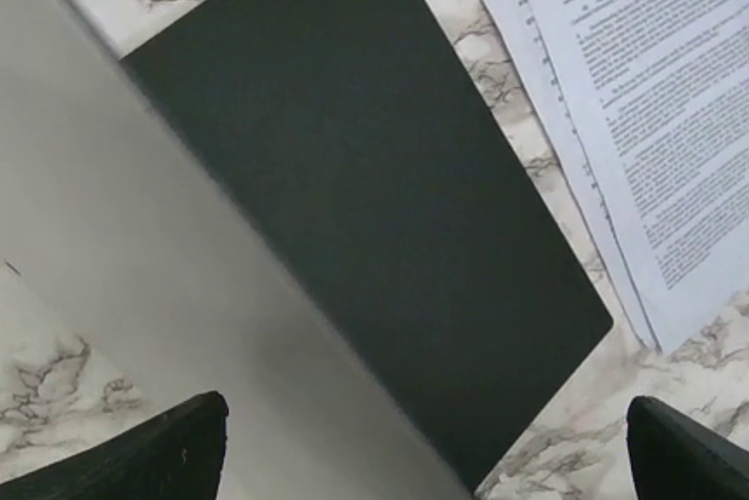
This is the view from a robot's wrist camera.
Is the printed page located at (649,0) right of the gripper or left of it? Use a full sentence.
Compared with the jaws, the printed page located at (649,0) is off to the right.
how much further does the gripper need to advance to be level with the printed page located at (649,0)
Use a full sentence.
Looking down the gripper's axis, the fingertips are behind the printed page located at (649,0) by 372 mm.
